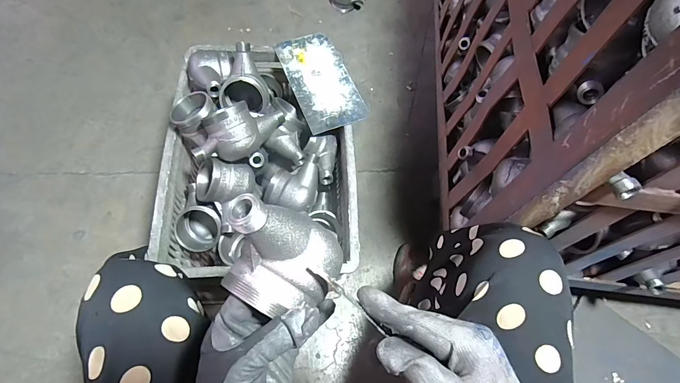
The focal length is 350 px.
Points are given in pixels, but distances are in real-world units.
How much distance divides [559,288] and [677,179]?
19.9 centimetres

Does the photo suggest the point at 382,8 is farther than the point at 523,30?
Yes

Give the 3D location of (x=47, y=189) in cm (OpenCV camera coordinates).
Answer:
(-83.6, -0.7, 101.4)

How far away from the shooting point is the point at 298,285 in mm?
273

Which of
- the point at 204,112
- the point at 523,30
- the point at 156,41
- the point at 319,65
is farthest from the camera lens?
the point at 156,41

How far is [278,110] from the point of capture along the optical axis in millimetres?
669

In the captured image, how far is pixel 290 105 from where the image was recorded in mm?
755

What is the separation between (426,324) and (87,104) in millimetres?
1324

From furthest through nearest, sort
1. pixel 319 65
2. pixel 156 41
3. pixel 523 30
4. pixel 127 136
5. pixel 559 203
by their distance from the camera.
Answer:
1. pixel 156 41
2. pixel 127 136
3. pixel 319 65
4. pixel 523 30
5. pixel 559 203

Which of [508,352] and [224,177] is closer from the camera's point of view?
[508,352]

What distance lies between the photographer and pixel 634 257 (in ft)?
2.308

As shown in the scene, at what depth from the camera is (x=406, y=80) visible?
1.199 meters

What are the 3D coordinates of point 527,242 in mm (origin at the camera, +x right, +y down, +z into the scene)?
(221, 60, 416)

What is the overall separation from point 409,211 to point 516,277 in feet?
1.857

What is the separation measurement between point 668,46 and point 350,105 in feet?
1.672

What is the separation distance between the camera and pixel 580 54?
0.435 meters

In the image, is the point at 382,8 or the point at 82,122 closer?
the point at 82,122

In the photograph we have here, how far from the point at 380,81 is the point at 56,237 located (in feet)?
3.421

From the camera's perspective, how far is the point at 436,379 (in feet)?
0.794

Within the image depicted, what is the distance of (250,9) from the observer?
1.337m

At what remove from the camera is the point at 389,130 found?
109.8cm

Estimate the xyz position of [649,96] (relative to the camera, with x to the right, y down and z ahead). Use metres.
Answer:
(0.266, -0.082, 0.304)

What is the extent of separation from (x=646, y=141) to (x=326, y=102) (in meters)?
0.524
